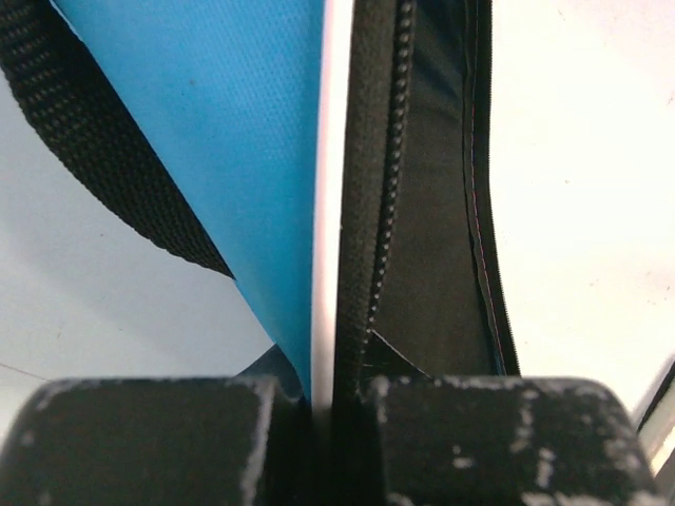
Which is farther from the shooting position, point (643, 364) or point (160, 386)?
point (643, 364)

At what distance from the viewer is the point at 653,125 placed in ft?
1.077

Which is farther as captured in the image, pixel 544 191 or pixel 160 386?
pixel 544 191

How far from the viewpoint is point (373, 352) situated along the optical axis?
0.317 feet

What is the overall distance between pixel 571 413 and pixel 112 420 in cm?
3.7

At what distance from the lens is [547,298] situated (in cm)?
31.1

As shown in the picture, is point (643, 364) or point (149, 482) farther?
point (643, 364)

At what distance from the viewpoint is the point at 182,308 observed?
0.228 m

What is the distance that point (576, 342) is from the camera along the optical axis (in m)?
0.326

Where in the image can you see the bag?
(253,158)

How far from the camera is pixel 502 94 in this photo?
28.1 cm

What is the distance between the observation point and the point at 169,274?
8.81 inches

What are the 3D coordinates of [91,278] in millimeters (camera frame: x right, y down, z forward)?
(-126, 10, 206)

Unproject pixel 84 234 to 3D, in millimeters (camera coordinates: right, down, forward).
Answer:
(-127, -12, 202)

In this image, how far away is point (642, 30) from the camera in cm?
31.4

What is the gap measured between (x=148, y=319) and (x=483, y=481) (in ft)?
0.738

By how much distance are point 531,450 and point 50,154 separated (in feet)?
0.753

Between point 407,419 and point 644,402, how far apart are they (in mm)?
438
